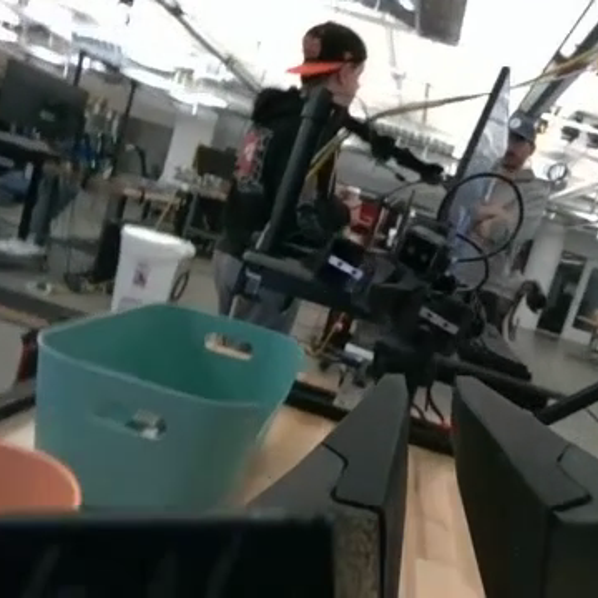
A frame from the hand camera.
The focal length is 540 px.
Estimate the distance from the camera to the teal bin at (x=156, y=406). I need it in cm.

38.0

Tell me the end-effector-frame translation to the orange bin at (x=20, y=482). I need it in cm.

left by 17.8 / down by 10.6 / forward by 10.7

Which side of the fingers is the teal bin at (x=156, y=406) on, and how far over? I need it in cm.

left by 17.0

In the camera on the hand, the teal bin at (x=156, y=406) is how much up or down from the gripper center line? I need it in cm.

down by 14.2

